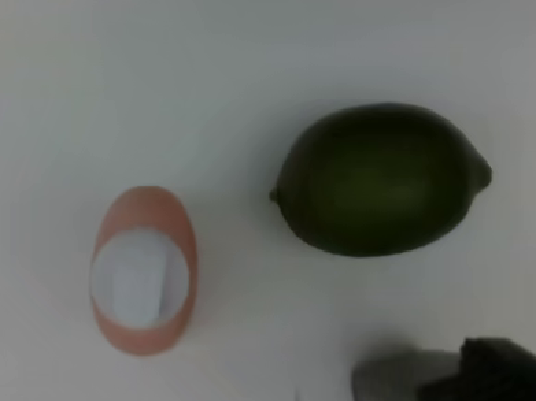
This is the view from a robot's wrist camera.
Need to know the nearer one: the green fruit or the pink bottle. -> The pink bottle.
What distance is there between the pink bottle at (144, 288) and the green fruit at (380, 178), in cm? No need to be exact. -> 11 cm.
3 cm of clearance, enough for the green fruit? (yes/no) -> No.
